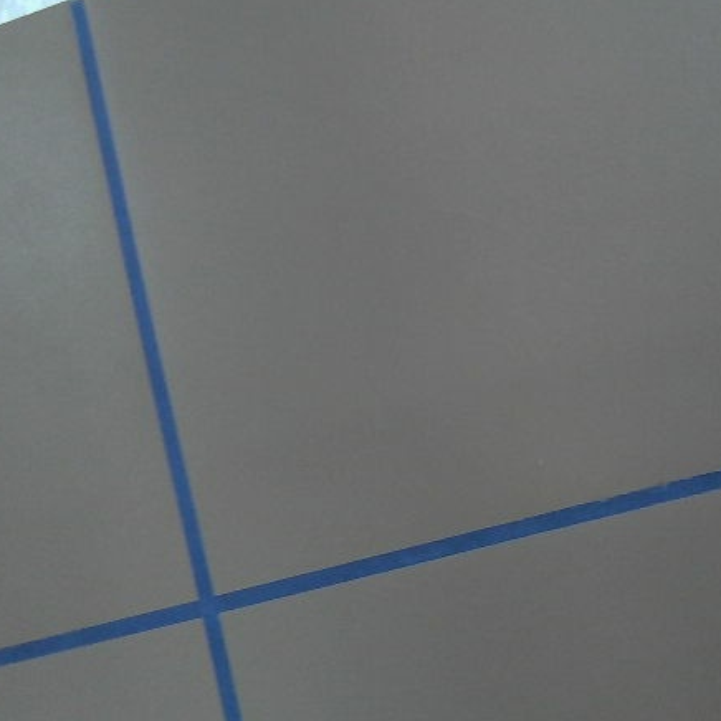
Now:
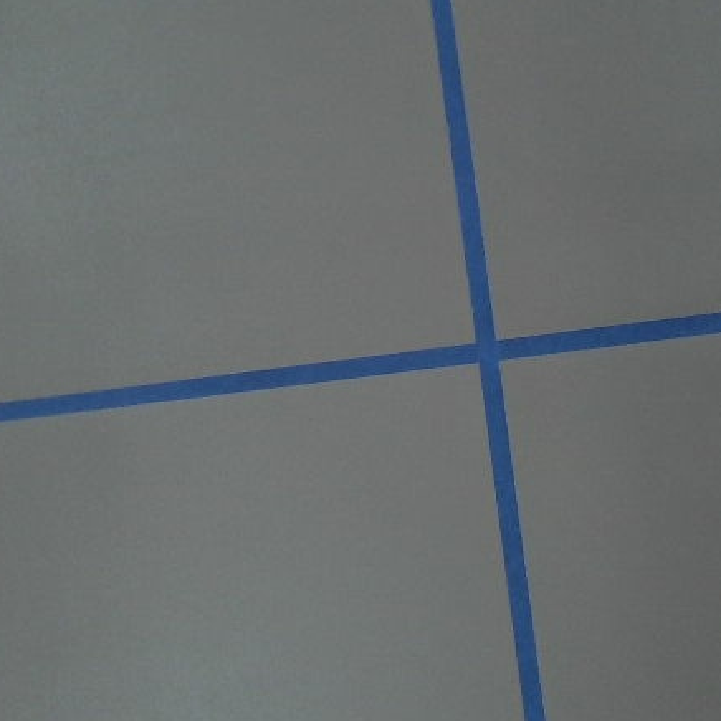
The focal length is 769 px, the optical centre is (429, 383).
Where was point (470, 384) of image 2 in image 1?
[196, 636]
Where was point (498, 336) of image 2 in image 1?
[216, 592]
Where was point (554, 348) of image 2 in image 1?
[261, 597]
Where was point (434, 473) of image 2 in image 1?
[174, 718]
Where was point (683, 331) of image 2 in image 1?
[362, 572]
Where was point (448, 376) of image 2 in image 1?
[178, 631]
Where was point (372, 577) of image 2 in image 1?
out of view
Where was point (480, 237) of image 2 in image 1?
[193, 510]
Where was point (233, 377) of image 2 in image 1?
[7, 650]
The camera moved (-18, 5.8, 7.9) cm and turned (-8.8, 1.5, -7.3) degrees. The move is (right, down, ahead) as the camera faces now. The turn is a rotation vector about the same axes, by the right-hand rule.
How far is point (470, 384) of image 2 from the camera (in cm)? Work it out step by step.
In image 1: (196, 636)
Lens distortion: small
With the camera's turn undone = (196, 636) rotated by (8.8, -1.5, 7.3) degrees = (160, 481)
Parallax in x = 160 - 470 = -310 px
Pixels from centre = 160 - 429 = -269 px
Depth = (focal length * move right - pixels from centre * move ahead) / parallax = (769 * (-18) - (-269) * 7.9) / (-310) = (-13842 - (-2125.1)) / (-310) = -11716.9 / (-310) = 37.8 cm
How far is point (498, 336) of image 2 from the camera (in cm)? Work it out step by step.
In image 1: (216, 592)
Lens distortion: small
With the camera's turn undone = (216, 592) rotated by (8.8, -1.5, 7.3) degrees = (183, 442)
Parallax in x = 183 - 498 = -315 px
Pixels from centre = 183 - 429 = -246 px
Depth = (focal length * move right - pixels from centre * move ahead) / parallax = (769 * (-18) - (-246) * 7.9) / (-315) = (-13842 - (-1943.4)) / (-315) = -11898.6 / (-315) = 37.8 cm
